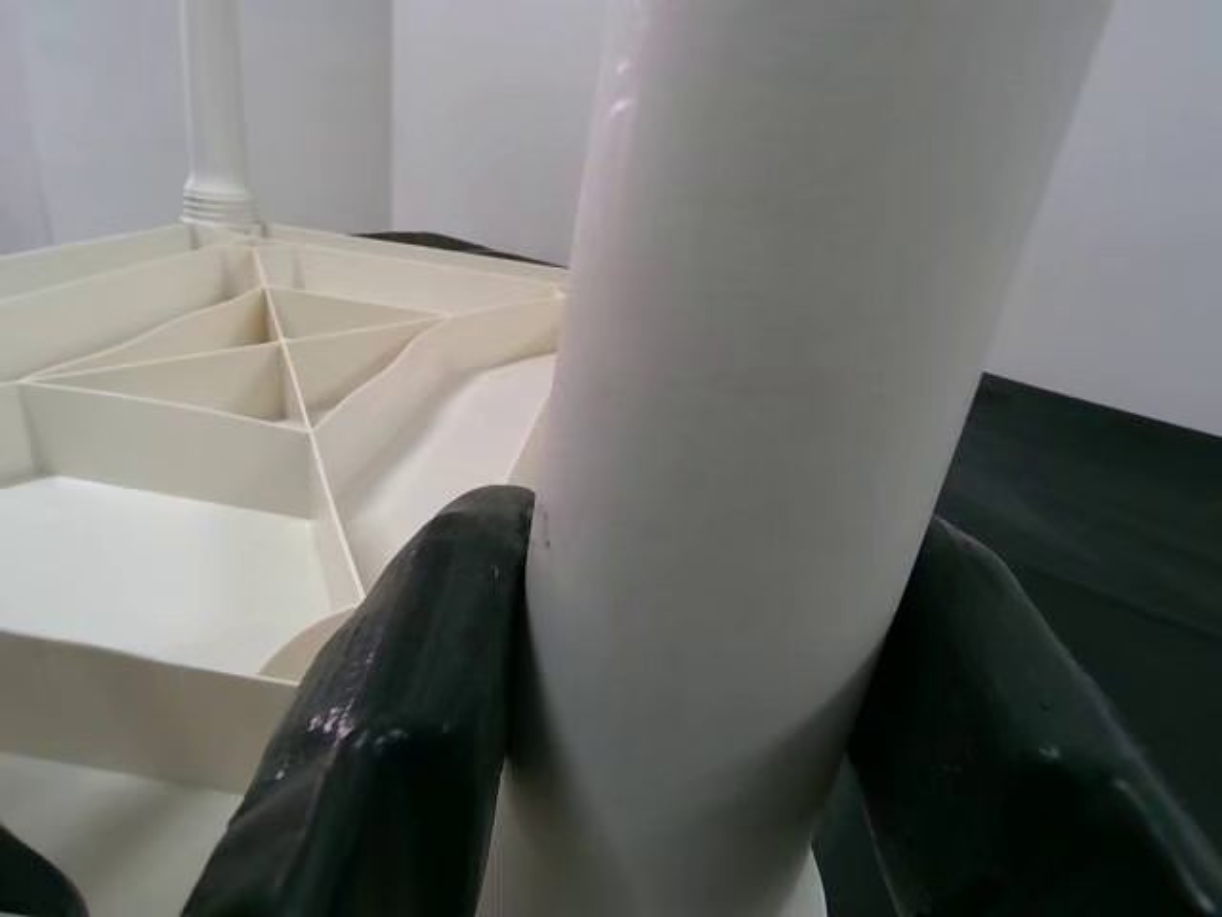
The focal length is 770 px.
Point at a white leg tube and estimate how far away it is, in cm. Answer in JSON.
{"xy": [816, 176], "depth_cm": 5.2}
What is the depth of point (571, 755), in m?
0.068
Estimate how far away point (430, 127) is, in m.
0.837
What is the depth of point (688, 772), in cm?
6.5
